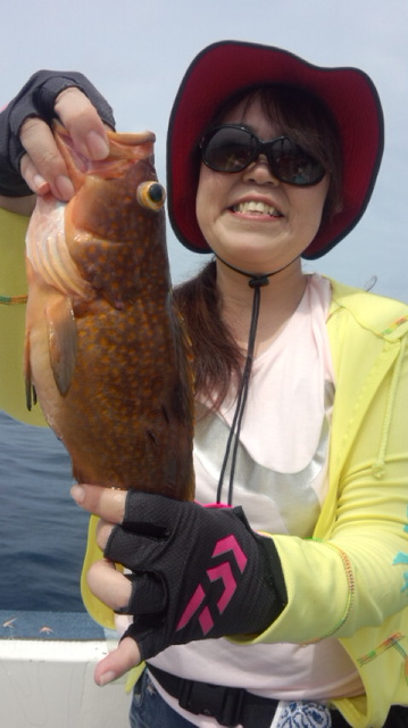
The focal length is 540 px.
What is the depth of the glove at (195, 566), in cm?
37.3
